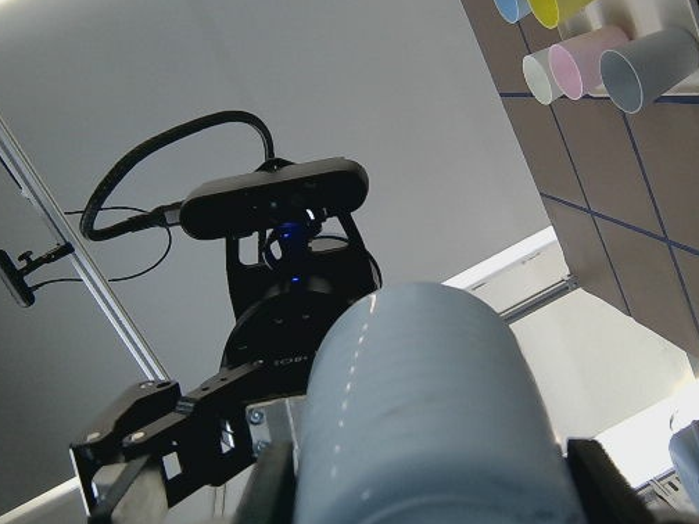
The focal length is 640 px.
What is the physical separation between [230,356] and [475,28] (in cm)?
112.3

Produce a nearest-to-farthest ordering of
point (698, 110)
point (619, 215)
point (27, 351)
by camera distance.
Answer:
point (698, 110)
point (619, 215)
point (27, 351)

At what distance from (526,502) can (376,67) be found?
7.112 ft

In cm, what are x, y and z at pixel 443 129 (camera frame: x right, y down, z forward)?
(33.2, -47.0, 225.6)

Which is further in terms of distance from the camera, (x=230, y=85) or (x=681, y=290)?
(x=230, y=85)

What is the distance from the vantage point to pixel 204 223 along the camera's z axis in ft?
1.052

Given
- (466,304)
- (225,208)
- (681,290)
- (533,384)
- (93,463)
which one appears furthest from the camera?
(681,290)

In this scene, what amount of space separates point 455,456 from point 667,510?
1.67 inches

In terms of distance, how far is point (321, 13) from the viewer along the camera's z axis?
6.846 ft

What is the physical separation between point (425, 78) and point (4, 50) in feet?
4.409

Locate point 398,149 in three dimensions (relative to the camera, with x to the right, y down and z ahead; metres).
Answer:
(0.175, -0.401, 2.265)

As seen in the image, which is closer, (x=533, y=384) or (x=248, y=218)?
(x=533, y=384)

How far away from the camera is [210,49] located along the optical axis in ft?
6.864

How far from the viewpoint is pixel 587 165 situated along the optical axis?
1109mm

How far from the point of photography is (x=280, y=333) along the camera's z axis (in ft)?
1.058

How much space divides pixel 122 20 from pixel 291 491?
2178 mm

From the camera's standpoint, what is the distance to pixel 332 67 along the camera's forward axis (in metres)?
2.148

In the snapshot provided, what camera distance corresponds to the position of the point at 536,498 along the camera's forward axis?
11.2cm

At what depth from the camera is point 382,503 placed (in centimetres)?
11.6

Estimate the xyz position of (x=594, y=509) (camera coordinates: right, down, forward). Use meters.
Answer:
(0.050, 0.051, 0.131)

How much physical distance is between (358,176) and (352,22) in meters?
1.940

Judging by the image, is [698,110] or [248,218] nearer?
[248,218]

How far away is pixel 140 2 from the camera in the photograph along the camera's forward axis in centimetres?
202.7
